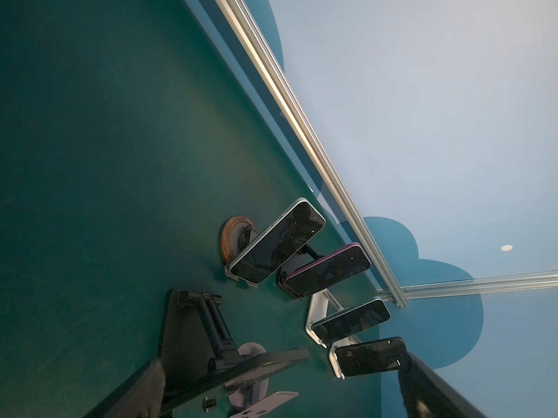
The camera's distance to point [369, 382] comes out to 620 mm.
Point [26, 63] is at a depth of 217 mm.
The camera's distance to point [73, 100] comes out to 239 mm.
When point [396, 271] and point [110, 76] are compared by distance to the camera, the closer is point [110, 76].
Seen from the camera, point [517, 329] lies at a depth of 643 mm.
Seen from the camera, point [522, 323] lies at a depth of 643 mm.
The Euclidean distance from point [73, 100] to point [26, 63] measures 37 mm.
Measured point to point, point [369, 382] and point [110, 76] are 813 mm apart.
